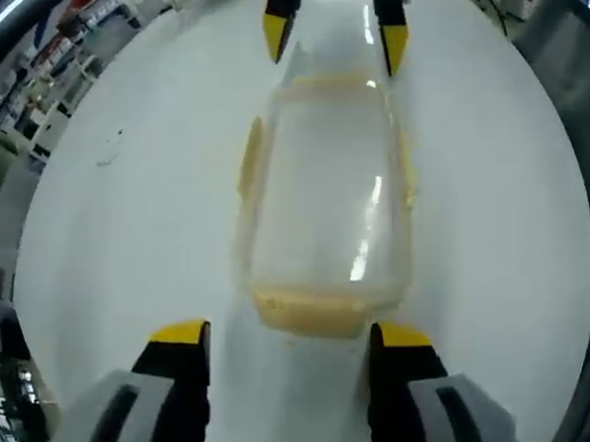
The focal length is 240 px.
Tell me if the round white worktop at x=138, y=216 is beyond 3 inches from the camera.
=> Yes
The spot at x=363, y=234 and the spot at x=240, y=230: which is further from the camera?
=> The spot at x=240, y=230
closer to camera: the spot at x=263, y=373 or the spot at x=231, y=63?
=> The spot at x=263, y=373
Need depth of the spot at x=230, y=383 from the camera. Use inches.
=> About 5.2 inches
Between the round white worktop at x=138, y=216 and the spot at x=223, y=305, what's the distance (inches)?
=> About 5.3 inches
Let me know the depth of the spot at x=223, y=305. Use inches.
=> About 6.0 inches
